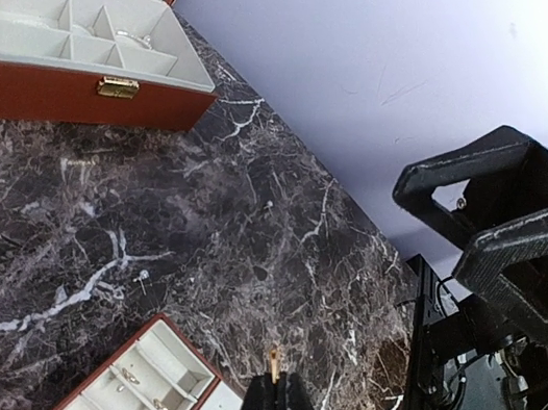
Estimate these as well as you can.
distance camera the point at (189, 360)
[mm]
Looks like 215 millimeters.

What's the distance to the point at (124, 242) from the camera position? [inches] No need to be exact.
The camera is 10 inches from the point at (124, 242).

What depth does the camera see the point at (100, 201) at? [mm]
Its depth is about 260 millimeters.

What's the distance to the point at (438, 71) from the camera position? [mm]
519 millimeters or so.

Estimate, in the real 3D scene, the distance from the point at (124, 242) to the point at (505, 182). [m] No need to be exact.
Roughly 0.25 meters in a straight line.

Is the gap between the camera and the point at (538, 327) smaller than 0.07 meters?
Nope

